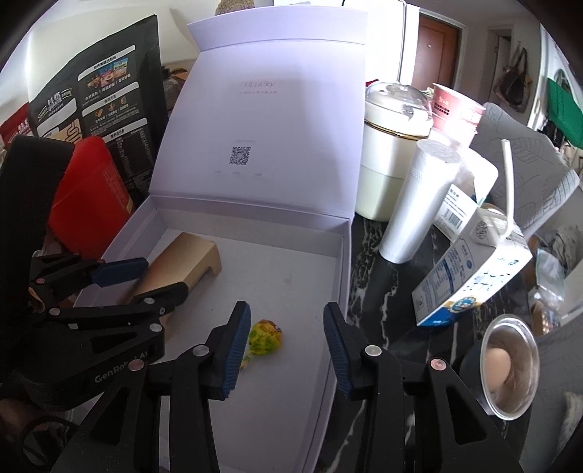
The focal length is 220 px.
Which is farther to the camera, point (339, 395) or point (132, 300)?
point (339, 395)

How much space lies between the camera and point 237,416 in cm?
13.5

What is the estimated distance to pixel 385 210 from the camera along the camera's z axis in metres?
0.239

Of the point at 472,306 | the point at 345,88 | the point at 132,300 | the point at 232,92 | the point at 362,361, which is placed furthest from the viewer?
the point at 232,92

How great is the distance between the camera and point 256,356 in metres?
0.168

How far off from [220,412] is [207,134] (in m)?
0.260

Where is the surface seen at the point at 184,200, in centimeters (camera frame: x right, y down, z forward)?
(-10.8, -5.1, 21.5)

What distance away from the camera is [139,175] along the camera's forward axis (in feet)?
0.759

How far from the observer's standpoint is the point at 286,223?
0.686 ft

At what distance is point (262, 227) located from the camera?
0.724ft

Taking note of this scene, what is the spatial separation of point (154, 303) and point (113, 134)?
226 millimetres

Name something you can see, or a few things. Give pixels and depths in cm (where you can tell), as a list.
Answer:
- black bag (106, 95)
- QR code (241, 155): 19.9 cm

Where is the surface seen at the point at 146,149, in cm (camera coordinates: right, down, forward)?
(-17.2, -12.1, 21.7)

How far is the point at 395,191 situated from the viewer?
0.214 meters

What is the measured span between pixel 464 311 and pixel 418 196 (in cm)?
11.4

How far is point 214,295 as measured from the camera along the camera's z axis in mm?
203

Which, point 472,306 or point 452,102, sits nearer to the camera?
point 472,306

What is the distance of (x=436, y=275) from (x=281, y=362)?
0.490 ft
